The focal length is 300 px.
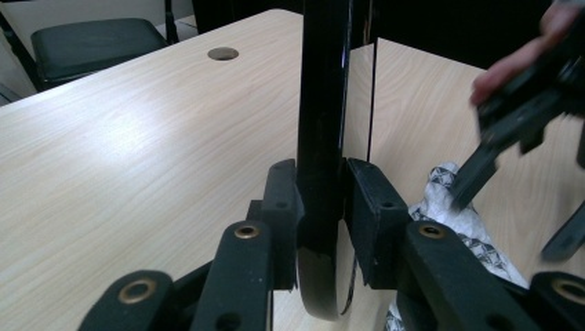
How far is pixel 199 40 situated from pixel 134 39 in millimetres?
678

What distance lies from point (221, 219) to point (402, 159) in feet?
0.656

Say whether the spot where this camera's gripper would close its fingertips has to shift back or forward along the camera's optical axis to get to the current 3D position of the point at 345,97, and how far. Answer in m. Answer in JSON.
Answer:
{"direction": "back", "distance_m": 0.028}

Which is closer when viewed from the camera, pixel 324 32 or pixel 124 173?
pixel 324 32

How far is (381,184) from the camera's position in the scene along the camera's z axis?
87 millimetres

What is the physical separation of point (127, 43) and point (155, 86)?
0.766 metres

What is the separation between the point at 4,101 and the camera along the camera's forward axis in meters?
1.112

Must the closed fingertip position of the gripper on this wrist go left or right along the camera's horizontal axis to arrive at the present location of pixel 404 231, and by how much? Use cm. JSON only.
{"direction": "right", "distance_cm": 1.8}

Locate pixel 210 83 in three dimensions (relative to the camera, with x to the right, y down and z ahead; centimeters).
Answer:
(-11.4, -11.4, 41.2)

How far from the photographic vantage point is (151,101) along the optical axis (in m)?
0.372

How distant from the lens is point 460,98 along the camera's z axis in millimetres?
424

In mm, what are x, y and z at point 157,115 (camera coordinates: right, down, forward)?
(-160, -60, 354)

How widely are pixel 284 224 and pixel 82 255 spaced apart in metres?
0.222

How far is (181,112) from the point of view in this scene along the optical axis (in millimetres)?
361

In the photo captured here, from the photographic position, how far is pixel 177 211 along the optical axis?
0.258 meters

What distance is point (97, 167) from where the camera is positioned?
288mm

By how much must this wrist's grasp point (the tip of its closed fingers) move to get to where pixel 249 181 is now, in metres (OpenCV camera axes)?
(-0.052, 0.007, 0.175)

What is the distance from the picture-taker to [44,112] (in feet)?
1.127

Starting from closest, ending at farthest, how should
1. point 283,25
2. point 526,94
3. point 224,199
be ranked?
1. point 526,94
2. point 224,199
3. point 283,25

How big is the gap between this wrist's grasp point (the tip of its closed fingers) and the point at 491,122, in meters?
0.156

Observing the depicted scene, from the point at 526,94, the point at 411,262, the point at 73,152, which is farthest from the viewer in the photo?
the point at 73,152

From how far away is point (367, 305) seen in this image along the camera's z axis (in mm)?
211

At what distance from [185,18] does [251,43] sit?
52.50 inches

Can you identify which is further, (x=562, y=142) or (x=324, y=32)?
(x=562, y=142)

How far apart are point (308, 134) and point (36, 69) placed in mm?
1128

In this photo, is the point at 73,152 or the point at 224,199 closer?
the point at 224,199

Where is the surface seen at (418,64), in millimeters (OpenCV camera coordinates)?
(210, -170, 497)
